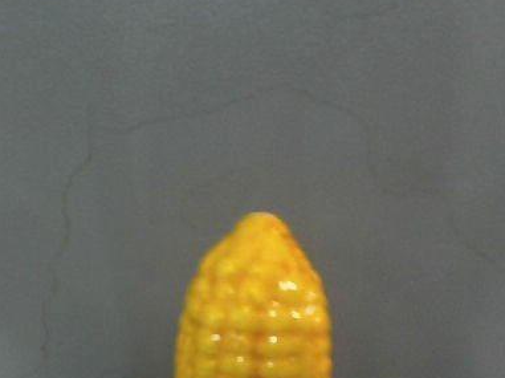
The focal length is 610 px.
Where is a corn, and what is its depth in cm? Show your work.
Location: (255, 366)
Endpoints: (178, 342), (330, 342)
Apparent size = 330 - 178 = 152 px
Physical size ≈ 3.3 cm
Depth = focal length × physical size / apparent size = 610 × 3.3 / 152 = 13.2 cm
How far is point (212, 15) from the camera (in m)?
0.151
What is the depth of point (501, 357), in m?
0.164
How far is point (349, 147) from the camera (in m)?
0.155
